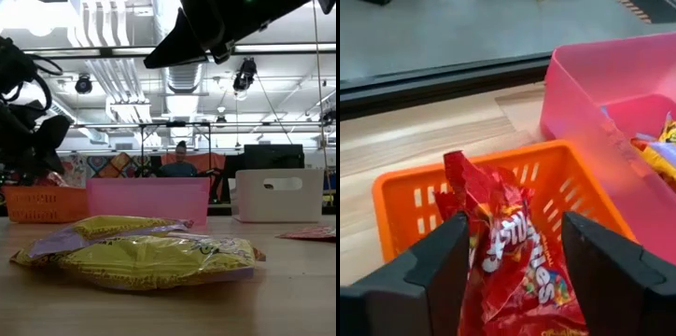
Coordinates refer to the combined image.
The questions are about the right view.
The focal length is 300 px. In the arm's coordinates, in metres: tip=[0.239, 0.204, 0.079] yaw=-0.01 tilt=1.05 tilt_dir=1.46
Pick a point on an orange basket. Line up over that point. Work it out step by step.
Orange basket: pixel (403, 202)
Where the gripper would land: (481, 295)
Offset right in the picture ≈ -0.047 m
Offset up in the picture ≈ 0.031 m
Picture right, in the arm's axes = (cos(yaw), sin(yaw)) = (cos(-0.01), sin(-0.01)) = (1.000, -0.010)
Picture up, in the arm's axes = (-sin(yaw), cos(yaw)) = (0.010, 1.000)
Move = offset right × picture right + offset up × picture up = -0.047 × (1.000, -0.010) + 0.031 × (0.010, 1.000) = (-0.047, 0.031) m
Goal = tip + move = (0.239, 0.204) + (-0.047, 0.031) = (0.192, 0.235) m
Distance to move = √((-0.047)² + 0.031²) = 0.056 m
Already lined up (within 0.02 m)? 0.056 ≥ 0.02, so no
